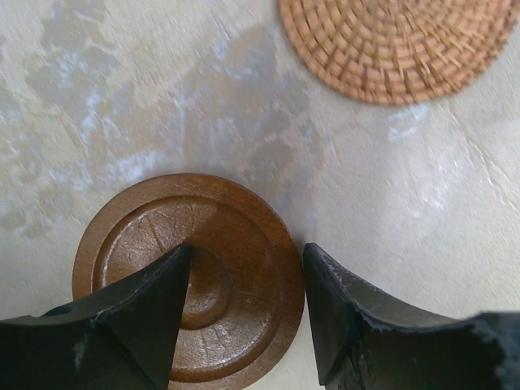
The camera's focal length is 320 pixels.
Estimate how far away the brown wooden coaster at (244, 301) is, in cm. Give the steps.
Physical size ≈ 10.6 cm
Opposite edges: (114, 197), (281, 356)
Size in the image = sqrt((281 - 114)^2 + (356 - 197)^2) = 231 px
Depth = focal length * physical size / size in the image = 320 * 10.6 / 231 = 14.7 cm
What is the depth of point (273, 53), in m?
0.146
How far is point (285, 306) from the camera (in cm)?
14.7
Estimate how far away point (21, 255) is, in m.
0.158
